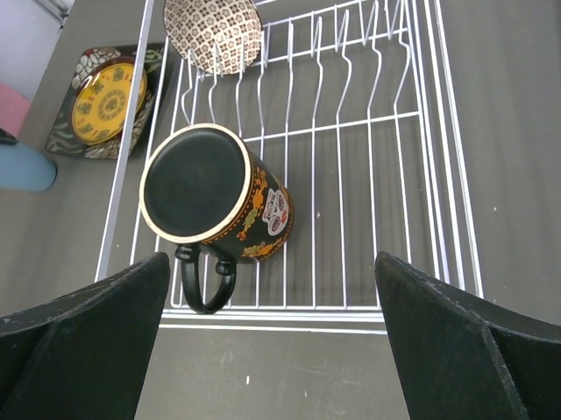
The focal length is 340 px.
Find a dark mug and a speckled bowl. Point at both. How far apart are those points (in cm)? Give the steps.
Dark mug: at (215, 197), depth ≈ 26.5 cm
Speckled bowl: at (213, 31), depth ≈ 41.8 cm
Offset in the image plane ≈ 21.4 cm
Depth offset = 41.8 − 26.5 = 15.3 cm
Straight-line distance = √(offset in the image plane² + depth offset²) = √(21.4² + 15.3²) = 26.3 cm
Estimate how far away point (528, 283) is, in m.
0.289
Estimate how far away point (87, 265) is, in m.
0.468
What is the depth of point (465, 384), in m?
0.079
